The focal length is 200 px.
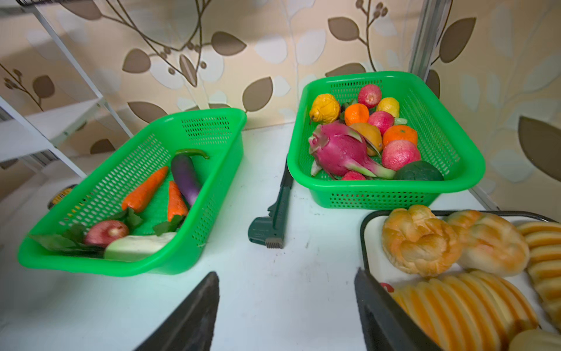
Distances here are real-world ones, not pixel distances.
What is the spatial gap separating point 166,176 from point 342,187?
0.428m

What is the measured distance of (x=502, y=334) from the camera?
0.602 feet

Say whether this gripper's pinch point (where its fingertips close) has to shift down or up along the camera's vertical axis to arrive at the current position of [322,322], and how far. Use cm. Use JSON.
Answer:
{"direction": "down", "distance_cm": 12.4}

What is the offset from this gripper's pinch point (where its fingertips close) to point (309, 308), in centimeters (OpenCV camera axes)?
(3.0, 11.6, 15.9)

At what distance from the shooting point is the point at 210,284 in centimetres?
8.6

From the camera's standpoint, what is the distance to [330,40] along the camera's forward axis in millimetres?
486

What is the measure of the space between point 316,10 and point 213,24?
241 mm

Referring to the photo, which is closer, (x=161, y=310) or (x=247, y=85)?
(x=161, y=310)

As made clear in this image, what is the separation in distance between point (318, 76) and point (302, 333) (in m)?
0.525

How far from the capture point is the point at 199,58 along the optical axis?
1.653 ft

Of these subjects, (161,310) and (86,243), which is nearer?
(161,310)

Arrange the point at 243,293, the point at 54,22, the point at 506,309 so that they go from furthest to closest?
1. the point at 54,22
2. the point at 243,293
3. the point at 506,309

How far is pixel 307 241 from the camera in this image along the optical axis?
0.317 metres

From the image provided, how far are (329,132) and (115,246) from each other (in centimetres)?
38.0

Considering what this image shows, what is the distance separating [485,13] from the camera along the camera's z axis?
348 millimetres

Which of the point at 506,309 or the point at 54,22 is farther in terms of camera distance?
the point at 54,22

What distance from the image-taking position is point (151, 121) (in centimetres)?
60.6

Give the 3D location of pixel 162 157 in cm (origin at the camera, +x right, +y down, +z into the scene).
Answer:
(-32.0, -3.1, 50.0)

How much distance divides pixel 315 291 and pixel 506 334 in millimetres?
186

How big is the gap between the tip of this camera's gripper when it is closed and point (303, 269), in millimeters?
212

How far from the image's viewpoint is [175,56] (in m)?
0.498

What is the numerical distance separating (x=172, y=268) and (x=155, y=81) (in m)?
0.485

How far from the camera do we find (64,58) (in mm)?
495

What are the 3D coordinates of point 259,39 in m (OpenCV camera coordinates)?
(-0.069, -0.301, 0.481)

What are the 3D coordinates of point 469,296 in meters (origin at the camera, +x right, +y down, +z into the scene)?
(0.187, 0.122, 0.203)

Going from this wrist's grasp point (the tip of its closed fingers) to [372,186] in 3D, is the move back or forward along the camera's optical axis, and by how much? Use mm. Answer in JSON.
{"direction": "forward", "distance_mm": 157}

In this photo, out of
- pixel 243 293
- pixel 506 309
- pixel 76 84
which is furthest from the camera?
pixel 76 84
